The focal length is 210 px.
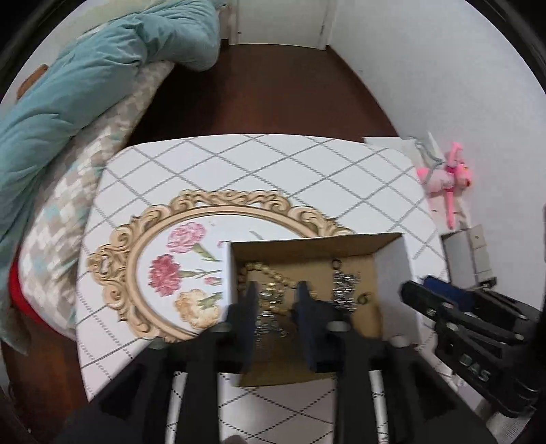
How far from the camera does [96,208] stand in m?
0.24

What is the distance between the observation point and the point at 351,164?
30.6cm

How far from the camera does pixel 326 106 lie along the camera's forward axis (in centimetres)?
103.7

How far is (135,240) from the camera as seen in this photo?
230mm

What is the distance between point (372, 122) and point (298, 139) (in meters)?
1.05

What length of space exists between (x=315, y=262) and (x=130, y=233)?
0.24m

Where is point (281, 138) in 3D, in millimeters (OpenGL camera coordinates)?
(10, 148, -310)

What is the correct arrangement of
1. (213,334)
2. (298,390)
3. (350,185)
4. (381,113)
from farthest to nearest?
(381,113) > (350,185) > (298,390) > (213,334)

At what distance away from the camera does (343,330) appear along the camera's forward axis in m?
0.08

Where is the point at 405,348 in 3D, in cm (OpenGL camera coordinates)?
(5.2, -4.6, -6.1)

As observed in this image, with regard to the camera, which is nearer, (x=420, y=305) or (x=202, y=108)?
(x=420, y=305)

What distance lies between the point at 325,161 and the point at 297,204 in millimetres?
94

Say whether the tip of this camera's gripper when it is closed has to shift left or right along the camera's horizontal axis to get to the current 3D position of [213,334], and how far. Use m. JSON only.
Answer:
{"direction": "left", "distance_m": 0.025}

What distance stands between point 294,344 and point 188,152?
30.0 centimetres

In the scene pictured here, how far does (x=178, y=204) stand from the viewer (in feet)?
0.83

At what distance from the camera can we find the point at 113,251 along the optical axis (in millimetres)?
220

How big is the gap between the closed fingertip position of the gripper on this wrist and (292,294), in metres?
0.10

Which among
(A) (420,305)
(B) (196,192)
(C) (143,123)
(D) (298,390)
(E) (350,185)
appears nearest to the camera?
(A) (420,305)

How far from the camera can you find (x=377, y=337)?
0.21 m

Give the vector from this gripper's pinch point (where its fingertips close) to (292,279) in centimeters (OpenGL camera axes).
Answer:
(2.0, -1.8, -10.0)

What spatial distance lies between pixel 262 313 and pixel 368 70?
1.56m

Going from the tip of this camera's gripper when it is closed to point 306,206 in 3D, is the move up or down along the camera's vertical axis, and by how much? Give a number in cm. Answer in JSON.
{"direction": "up", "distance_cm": 6.8}

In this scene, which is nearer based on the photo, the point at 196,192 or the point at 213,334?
the point at 213,334

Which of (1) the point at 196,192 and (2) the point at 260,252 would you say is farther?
(1) the point at 196,192

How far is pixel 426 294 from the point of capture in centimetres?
12.0

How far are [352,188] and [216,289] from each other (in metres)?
0.23

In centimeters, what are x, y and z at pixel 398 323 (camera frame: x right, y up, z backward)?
(13.8, -10.2, -18.8)
